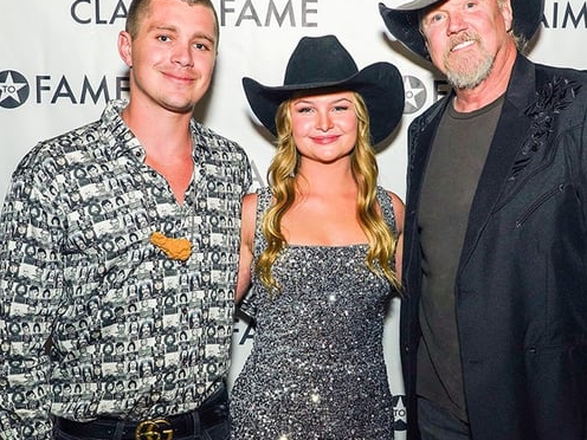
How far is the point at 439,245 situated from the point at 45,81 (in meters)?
1.60

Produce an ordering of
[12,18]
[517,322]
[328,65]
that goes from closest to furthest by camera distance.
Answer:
[517,322], [328,65], [12,18]

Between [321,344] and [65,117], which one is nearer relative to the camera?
[321,344]

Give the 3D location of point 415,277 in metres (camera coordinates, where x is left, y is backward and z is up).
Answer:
(-0.35, -2.13, -0.17)

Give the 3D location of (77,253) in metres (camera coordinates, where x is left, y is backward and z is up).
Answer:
(0.54, -1.88, -0.08)

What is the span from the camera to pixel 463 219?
6.51 ft

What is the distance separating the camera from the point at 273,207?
7.28 feet

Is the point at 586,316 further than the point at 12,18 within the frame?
No

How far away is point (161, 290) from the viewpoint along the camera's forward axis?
1.93 meters

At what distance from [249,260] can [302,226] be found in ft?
0.65

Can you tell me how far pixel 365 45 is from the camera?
2.67 m

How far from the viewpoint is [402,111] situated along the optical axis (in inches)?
95.3

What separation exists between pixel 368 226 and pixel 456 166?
0.33 meters

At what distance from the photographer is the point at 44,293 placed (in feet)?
6.02

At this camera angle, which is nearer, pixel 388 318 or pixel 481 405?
pixel 481 405

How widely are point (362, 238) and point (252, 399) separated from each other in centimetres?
56

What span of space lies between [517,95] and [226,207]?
33.6 inches

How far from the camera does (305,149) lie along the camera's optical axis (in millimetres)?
2207

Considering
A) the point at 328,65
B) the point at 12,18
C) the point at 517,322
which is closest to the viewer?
the point at 517,322

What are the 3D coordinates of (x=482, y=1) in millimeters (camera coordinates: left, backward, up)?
(-542, -2092, 628)

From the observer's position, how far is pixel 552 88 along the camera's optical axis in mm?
1907

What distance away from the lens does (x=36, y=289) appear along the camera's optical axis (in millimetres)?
1819

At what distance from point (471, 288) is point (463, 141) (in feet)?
1.48
